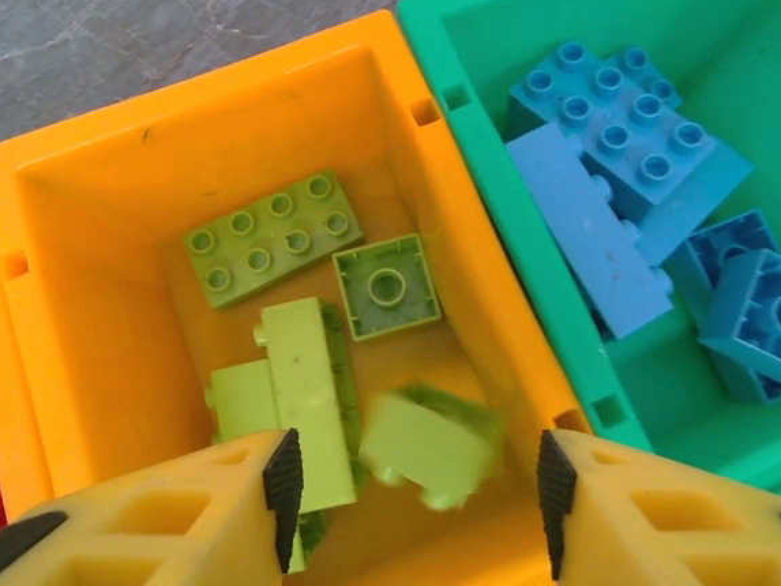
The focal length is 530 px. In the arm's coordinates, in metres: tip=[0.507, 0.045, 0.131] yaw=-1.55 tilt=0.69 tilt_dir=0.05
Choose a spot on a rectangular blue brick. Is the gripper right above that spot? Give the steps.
Rectangular blue brick: at (695, 265)
Spot straight below the gripper: (427, 416)
Error right in the picture: about 0.095 m
Error up in the picture: about 0.052 m
Picture right, in the arm's axes = (cos(yaw), sin(yaw)) = (cos(-1.55), sin(-1.55)) = (0.021, -1.000)
Picture up, in the arm's axes = (-sin(yaw), cos(yaw)) = (1.000, 0.021)
Move = error right * picture right + error up * picture up = 0.095 * (0.021, -1.000) + 0.052 * (1.000, 0.021) = (0.054, -0.094) m
New position = tip + move = (0.507, 0.045) + (0.054, -0.094) = (0.561, -0.049) m
Distance to move = sqrt(0.054^2 + (-0.094)^2) = 0.108 m
Lined up (within 0.02 m)? 0.108 >= 0.02, so no
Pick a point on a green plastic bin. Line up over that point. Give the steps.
Green plastic bin: at (735, 12)
Spot straight below the gripper: (427, 416)
Error right in the picture: about 0.104 m
Error up in the picture: about 0.131 m
Picture right, in the arm's axes = (cos(yaw), sin(yaw)) = (cos(-1.55), sin(-1.55)) = (0.021, -1.000)
Picture up, in the arm's axes = (-sin(yaw), cos(yaw)) = (1.000, 0.021)
Move = error right * picture right + error up * picture up = 0.104 * (0.021, -1.000) + 0.131 * (1.000, 0.021) = (0.133, -0.101) m
New position = tip + move = (0.507, 0.045) + (0.133, -0.101) = (0.640, -0.056) m
Distance to move = sqrt(0.133^2 + (-0.101)^2) = 0.167 m
Lined up already (within 0.02 m)? 0.167 >= 0.02, so no
